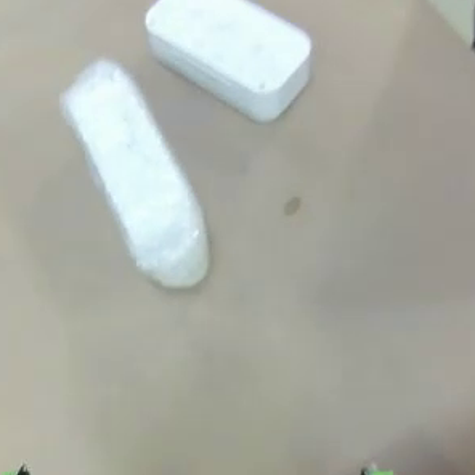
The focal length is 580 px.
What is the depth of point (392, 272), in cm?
42.1
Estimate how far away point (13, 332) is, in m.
0.46
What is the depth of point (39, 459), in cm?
43.7
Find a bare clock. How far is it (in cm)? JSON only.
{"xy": [230, 47], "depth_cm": 42.5}
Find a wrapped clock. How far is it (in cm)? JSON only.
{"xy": [135, 196], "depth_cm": 37.9}
